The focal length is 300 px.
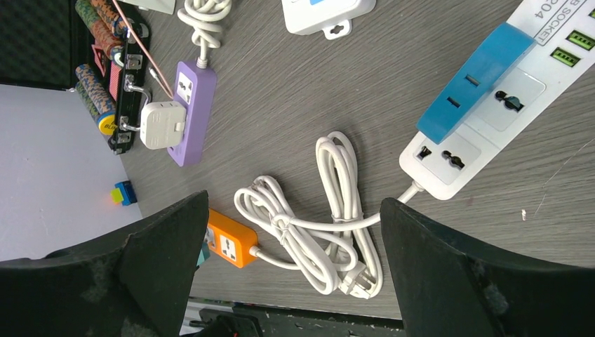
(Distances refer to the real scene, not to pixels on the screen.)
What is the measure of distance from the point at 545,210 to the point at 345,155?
0.497 ft

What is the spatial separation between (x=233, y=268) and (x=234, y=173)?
178mm

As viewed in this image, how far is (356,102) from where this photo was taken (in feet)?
0.929

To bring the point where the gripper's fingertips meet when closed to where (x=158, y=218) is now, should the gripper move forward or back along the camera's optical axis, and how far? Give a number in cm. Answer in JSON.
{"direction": "back", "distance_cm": 4.2}

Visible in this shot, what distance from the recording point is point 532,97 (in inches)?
6.84

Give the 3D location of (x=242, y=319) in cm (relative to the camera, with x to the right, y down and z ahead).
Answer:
(-9.7, 25.6, 51.8)

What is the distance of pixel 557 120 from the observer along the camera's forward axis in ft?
0.632

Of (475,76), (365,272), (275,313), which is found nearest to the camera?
(475,76)

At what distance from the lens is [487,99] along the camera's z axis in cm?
18.8

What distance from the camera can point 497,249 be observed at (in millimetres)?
87

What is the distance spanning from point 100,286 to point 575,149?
25.5 centimetres

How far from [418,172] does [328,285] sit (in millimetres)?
131

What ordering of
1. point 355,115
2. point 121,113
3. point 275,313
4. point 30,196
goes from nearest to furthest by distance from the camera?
point 355,115
point 275,313
point 121,113
point 30,196

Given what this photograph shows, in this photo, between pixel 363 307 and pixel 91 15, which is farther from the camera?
pixel 91 15

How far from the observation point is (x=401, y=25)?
23.9 centimetres

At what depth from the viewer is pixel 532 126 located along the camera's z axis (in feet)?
0.661

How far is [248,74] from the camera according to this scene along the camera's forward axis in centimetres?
36.7

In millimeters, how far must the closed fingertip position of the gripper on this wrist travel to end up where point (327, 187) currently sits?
154

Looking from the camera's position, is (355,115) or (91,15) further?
(91,15)

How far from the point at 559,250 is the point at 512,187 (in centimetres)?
5.2

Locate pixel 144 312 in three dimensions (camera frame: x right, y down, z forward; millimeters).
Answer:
(-46, 42, 89)

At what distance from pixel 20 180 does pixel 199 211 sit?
74.1 cm

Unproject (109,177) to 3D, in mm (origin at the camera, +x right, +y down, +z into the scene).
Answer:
(-477, 21, 755)

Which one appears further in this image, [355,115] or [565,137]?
[355,115]

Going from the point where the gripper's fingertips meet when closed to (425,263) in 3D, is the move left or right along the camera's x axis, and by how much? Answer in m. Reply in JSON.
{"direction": "right", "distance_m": 0.044}

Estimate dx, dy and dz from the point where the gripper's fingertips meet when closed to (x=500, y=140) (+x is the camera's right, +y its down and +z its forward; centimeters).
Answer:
(13.0, -3.5, 4.0)

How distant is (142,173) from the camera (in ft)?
2.174
